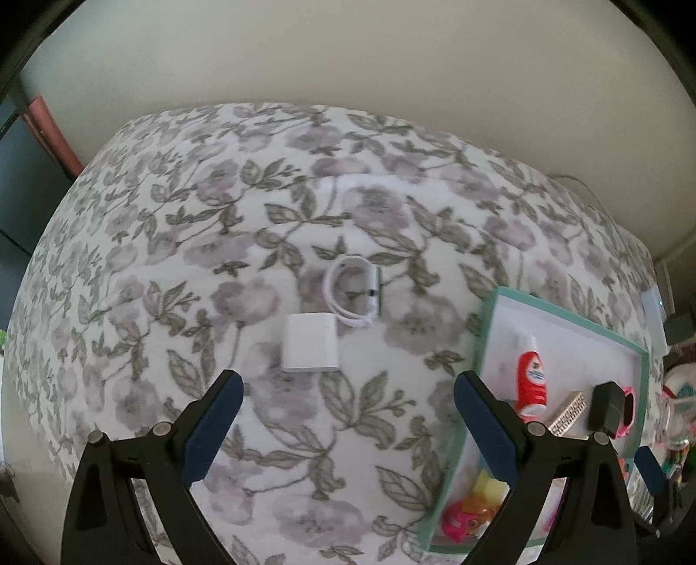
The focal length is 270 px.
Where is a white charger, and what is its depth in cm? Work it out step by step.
Pixel: (310, 338)
Edges: (307, 313), (310, 371)
Size in pixels = √((310 − 307)² + (371 − 313)²) = 58 px
Real size ≈ 4.4 cm
Distance = focal length × real size ÷ size in pixels = 270 × 4.4 ÷ 58 = 20.5 cm
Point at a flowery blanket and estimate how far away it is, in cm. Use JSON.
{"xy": [204, 226], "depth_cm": 26.7}
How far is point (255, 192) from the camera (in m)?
0.281
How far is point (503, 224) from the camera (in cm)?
26.3
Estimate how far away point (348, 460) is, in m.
0.188
